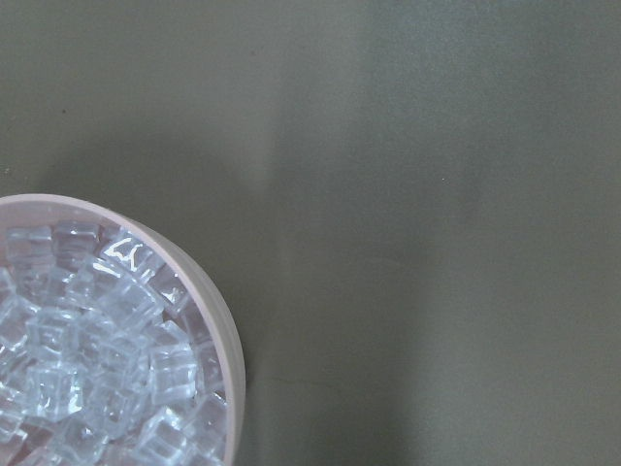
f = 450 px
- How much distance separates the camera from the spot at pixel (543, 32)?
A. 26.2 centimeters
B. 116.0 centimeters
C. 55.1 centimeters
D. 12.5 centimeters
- A
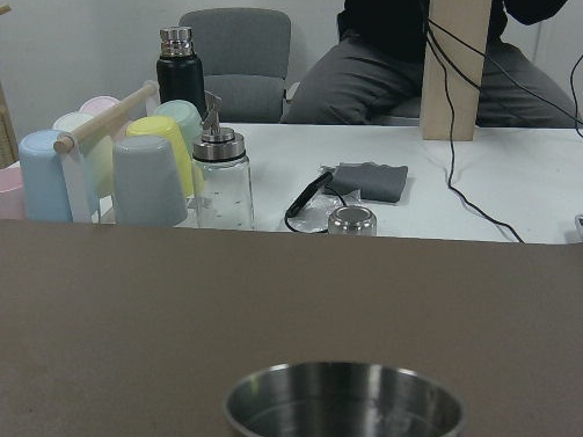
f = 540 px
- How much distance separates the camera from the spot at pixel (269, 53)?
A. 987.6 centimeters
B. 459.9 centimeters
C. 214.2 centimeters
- C
